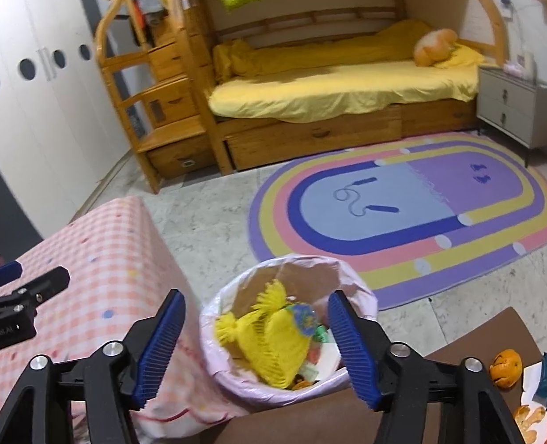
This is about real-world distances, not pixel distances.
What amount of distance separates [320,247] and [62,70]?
6.979 feet

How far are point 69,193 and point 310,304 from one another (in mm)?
1705

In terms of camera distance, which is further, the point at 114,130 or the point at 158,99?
the point at 114,130

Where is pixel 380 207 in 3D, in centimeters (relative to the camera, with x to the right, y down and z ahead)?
(40.1, -5.6, 96.7)

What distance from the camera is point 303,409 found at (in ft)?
0.861

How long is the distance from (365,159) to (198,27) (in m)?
1.523

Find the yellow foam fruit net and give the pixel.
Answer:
[274,343]

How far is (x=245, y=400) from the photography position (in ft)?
1.049

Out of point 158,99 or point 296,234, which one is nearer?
point 296,234

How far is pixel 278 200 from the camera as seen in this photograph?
44.79 inches

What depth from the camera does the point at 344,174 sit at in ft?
3.900

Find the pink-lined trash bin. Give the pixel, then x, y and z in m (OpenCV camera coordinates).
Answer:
(358, 281), at (0.137, 0.094, 0.416)

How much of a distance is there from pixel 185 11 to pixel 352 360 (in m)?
2.507

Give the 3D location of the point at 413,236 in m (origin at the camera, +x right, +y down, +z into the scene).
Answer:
(0.465, 0.046, 0.819)

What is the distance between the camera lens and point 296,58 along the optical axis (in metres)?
1.930

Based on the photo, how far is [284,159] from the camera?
55.00 inches

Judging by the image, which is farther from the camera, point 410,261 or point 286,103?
point 286,103

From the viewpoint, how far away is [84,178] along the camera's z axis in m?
1.590

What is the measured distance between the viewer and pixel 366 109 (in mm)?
1225
